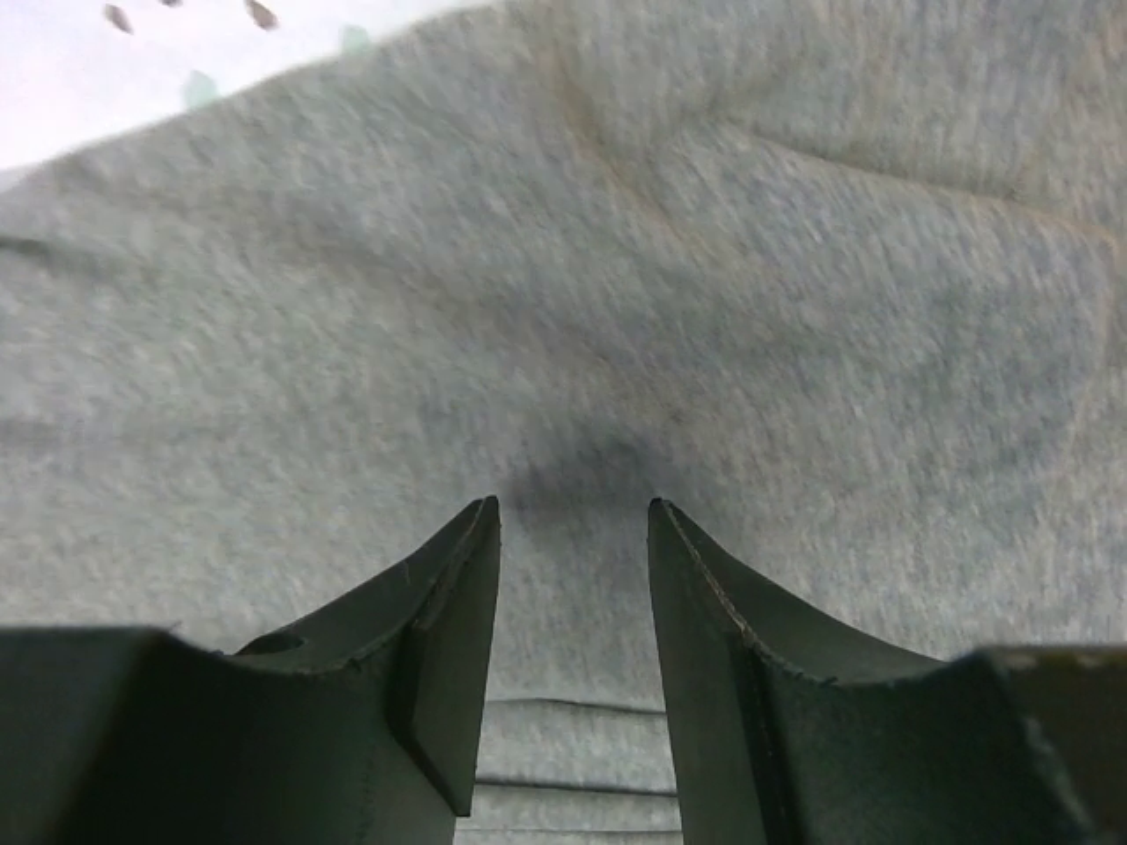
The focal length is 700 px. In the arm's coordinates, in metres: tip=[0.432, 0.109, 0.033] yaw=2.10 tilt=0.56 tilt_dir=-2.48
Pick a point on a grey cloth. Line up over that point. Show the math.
Grey cloth: at (768, 264)
Going straight down, the gripper lands at: (578, 482)
Error right in the image ≈ 0.040 m
Error up in the image ≈ 0.052 m
Image right, in the arm's axes = (cos(yaw), sin(yaw)) = (cos(2.10), sin(2.10)) = (-0.505, 0.863)
Image up, in the arm's axes = (-sin(yaw), cos(yaw)) = (-0.863, -0.505)
Move = error right · image right + error up · image up = 0.040 · (-0.505, 0.863) + 0.052 · (-0.863, -0.505) = (-0.065, 0.008) m
Target = tip + move = (0.432, 0.109) + (-0.065, 0.008) = (0.367, 0.117) m
Length of the move = √((-0.065)² + 0.008²) = 0.065 m
Lined up before moving (within 0.02 m)? 0.065 ≥ 0.02, so no
